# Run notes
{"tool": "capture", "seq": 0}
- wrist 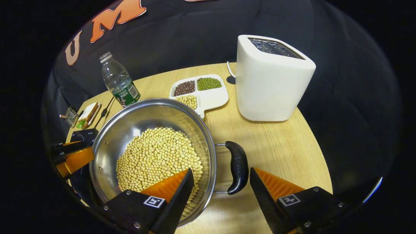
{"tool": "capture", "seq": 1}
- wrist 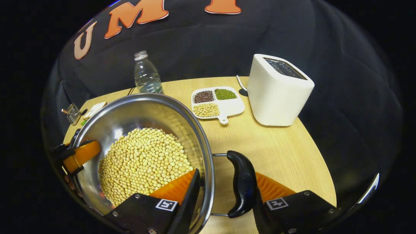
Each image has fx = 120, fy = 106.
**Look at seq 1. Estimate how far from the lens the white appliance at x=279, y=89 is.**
Estimated at 216 millimeters.

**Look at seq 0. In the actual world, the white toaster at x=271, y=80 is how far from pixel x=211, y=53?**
Approximately 424 millimeters.

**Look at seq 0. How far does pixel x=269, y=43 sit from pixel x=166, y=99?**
About 289 millimeters apart.

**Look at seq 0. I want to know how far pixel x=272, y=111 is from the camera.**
Roughly 212 millimeters from the viewpoint.

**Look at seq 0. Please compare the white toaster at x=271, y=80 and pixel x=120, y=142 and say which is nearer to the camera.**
It looks like the white toaster at x=271, y=80 is nearer.

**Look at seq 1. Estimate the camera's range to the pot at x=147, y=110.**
It's roughly 199 millimeters from the lens.

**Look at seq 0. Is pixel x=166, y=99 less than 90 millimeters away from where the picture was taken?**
No

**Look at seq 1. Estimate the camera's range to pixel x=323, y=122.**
Around 422 millimeters.

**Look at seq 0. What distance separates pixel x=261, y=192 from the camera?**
Close to 94 millimeters.

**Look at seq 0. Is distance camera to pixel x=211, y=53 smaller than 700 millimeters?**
Yes

